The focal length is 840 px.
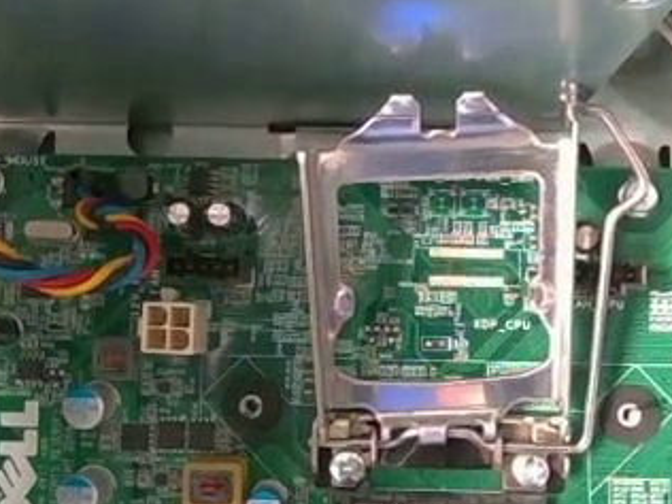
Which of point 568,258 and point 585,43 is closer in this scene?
point 585,43

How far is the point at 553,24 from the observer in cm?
11.2

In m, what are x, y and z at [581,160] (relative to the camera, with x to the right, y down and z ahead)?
(0.052, -0.019, 0.173)

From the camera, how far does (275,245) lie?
0.557 feet

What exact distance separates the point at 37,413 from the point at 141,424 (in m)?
0.02

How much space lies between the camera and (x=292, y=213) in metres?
0.17

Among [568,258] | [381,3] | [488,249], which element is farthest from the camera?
[488,249]

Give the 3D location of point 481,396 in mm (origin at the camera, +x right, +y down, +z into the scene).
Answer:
(28, 28, 159)

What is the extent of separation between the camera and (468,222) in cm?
16.8

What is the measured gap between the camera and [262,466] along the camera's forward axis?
0.547ft

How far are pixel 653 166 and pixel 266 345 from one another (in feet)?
0.29

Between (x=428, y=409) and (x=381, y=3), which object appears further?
(x=428, y=409)

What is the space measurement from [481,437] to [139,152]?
3.66 inches

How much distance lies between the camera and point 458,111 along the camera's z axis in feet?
0.46

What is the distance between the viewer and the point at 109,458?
0.555 feet

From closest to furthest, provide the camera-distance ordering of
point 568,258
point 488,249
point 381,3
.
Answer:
point 381,3, point 568,258, point 488,249

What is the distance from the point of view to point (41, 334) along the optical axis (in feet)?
0.56

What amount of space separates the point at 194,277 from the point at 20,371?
4.1cm

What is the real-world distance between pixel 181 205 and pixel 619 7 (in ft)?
0.29

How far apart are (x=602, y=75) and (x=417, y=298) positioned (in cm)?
5.7

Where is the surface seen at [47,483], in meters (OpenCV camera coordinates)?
(-0.057, 0.046, 0.169)

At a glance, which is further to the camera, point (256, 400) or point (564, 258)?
point (256, 400)

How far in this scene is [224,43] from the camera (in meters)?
0.13
